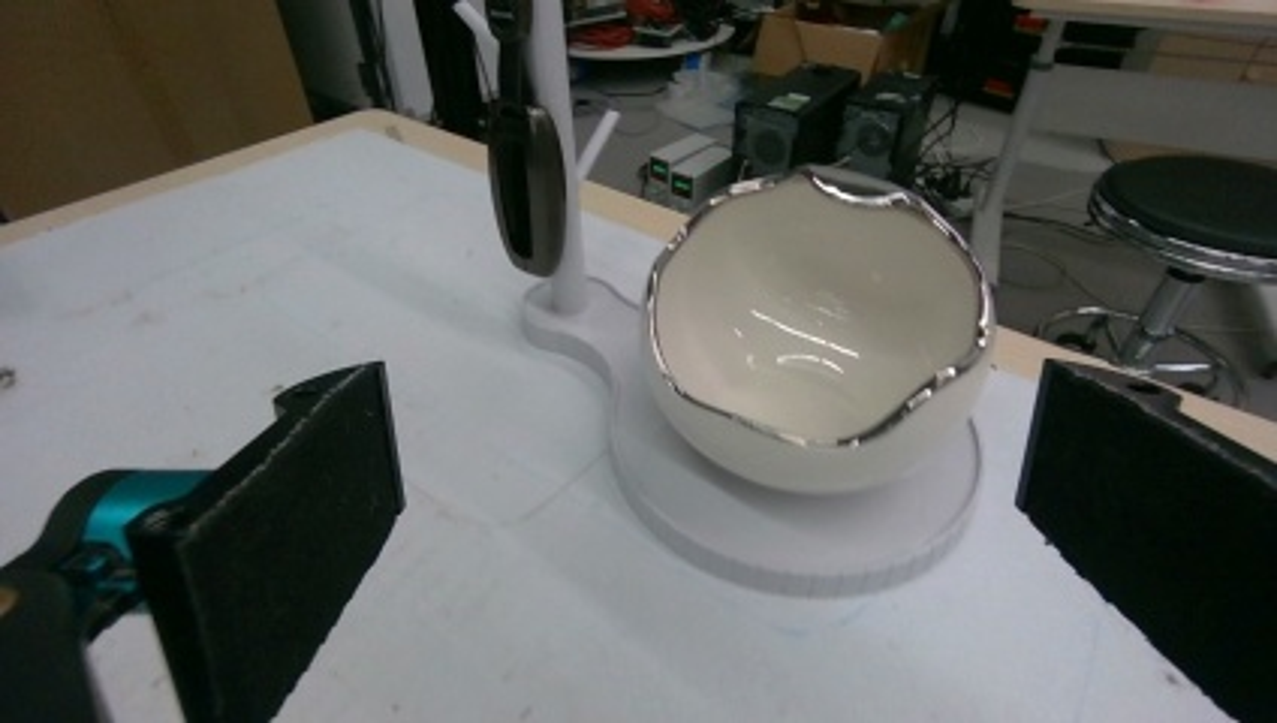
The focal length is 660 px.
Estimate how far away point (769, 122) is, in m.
1.500
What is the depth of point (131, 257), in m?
0.454
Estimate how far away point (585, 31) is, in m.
2.585
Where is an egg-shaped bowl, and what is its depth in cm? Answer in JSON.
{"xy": [817, 308], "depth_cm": 30.5}
